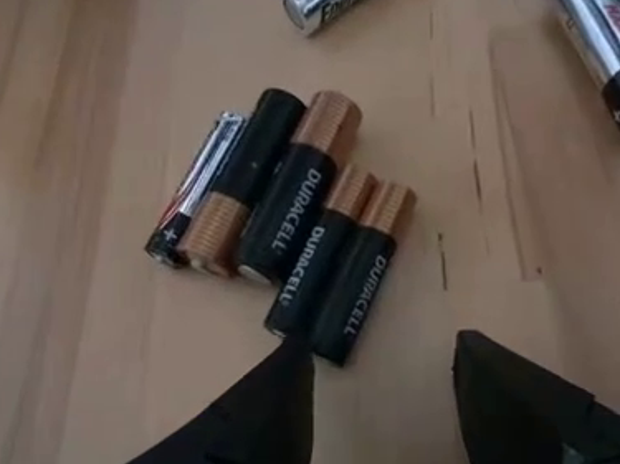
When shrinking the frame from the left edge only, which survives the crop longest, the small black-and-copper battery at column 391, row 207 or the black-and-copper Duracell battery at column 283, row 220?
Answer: the small black-and-copper battery
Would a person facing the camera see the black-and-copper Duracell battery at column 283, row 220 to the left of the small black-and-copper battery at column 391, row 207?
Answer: no
